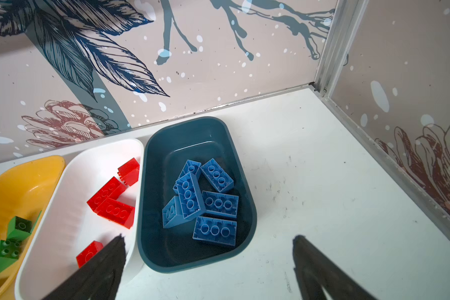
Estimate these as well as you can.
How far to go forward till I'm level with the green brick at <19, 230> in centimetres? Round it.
15 centimeters
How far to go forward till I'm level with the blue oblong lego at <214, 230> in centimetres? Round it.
12 centimeters
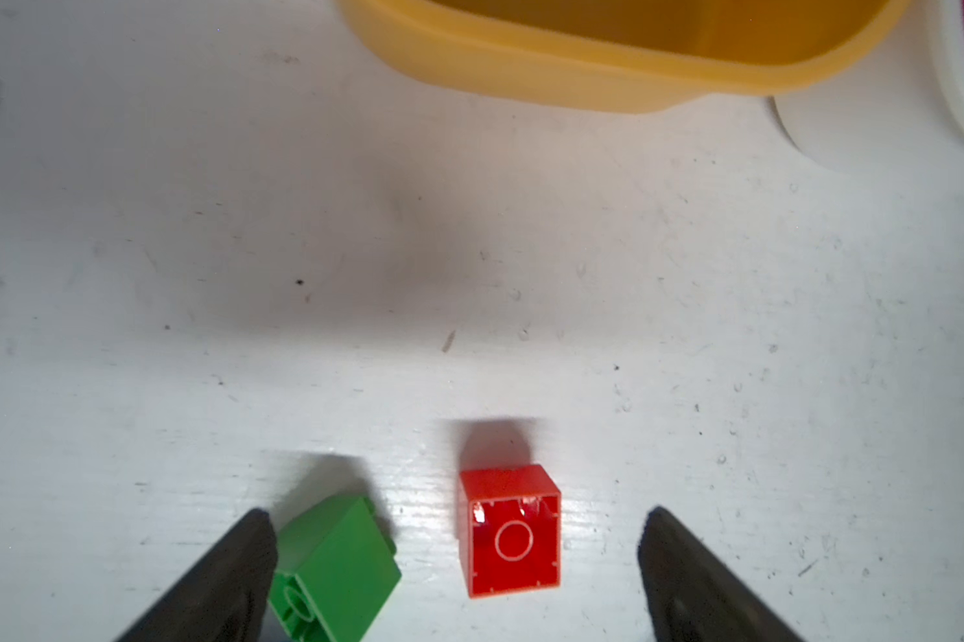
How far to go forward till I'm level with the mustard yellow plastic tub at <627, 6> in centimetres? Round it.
12 centimeters
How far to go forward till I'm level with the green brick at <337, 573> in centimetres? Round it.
2 centimeters
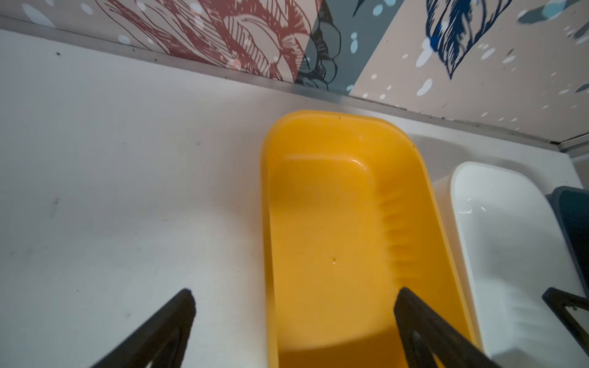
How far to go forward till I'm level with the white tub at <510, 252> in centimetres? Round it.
14 centimeters
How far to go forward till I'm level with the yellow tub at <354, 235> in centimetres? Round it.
11 centimeters
